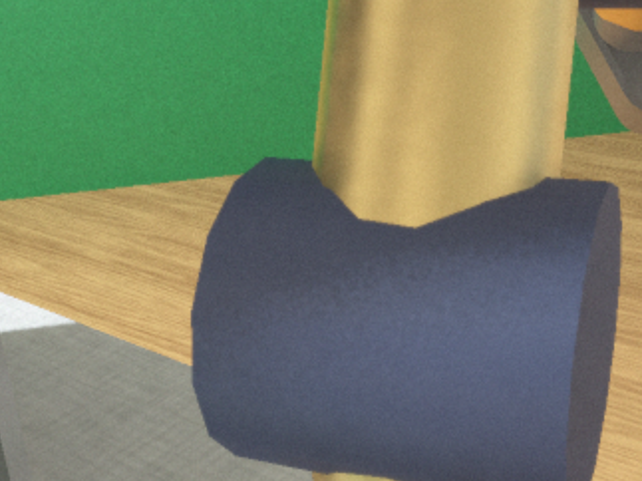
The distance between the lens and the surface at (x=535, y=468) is 0.266m.
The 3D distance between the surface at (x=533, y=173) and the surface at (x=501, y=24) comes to 0.043m.
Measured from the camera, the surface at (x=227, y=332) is 0.291m away.
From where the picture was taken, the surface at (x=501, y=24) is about 0.281m away.
